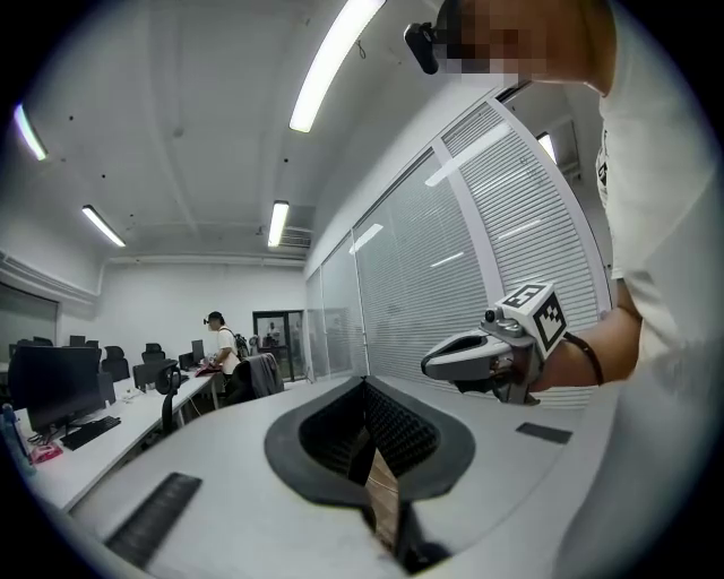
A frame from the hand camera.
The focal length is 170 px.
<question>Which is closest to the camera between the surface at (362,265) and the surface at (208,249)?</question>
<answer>surface at (362,265)</answer>
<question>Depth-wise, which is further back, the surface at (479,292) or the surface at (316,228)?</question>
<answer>surface at (316,228)</answer>
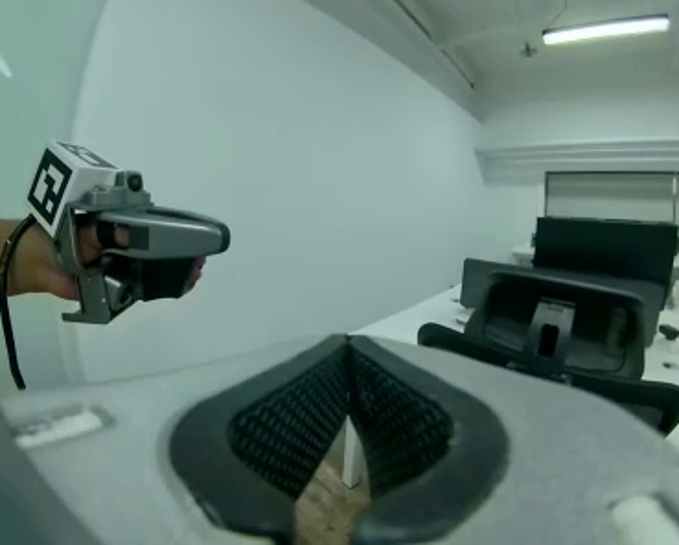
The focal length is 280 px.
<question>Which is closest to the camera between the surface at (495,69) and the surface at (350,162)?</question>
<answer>surface at (350,162)</answer>
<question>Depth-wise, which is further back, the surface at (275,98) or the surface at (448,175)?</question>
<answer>surface at (448,175)</answer>
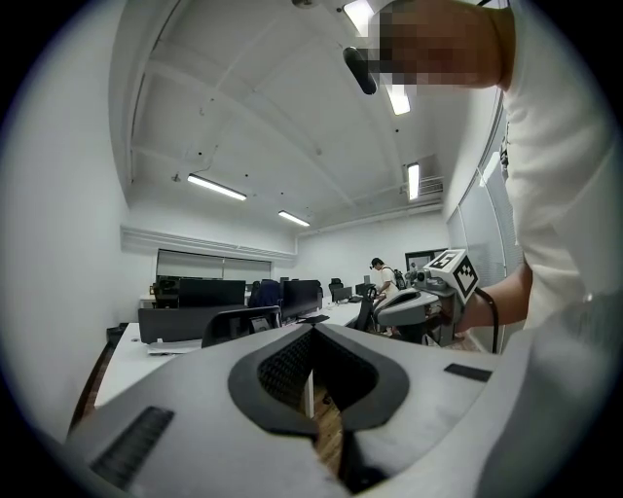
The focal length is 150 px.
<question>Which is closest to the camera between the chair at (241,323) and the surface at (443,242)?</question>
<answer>chair at (241,323)</answer>
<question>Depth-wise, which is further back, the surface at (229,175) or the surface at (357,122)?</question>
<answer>surface at (229,175)</answer>
